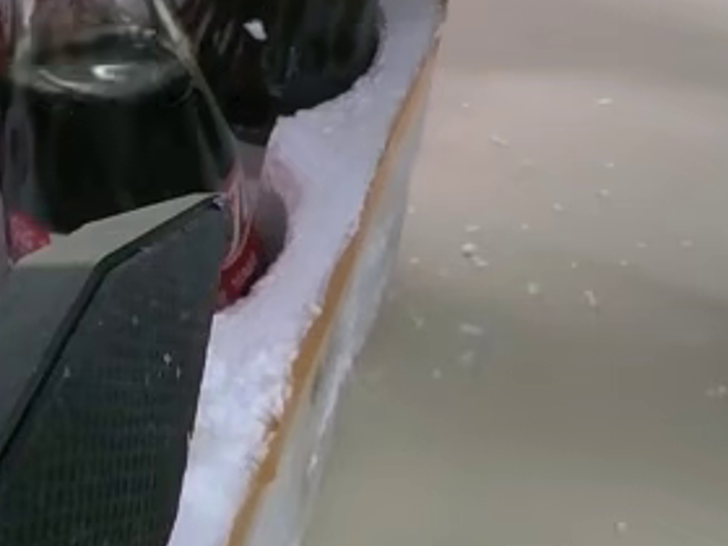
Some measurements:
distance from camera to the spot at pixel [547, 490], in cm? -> 29.9cm.
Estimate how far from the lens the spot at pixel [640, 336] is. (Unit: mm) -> 339mm.
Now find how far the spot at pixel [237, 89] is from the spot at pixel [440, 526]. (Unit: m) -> 0.131m.
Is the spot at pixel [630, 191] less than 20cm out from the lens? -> No.
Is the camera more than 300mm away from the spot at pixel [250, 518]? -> No.
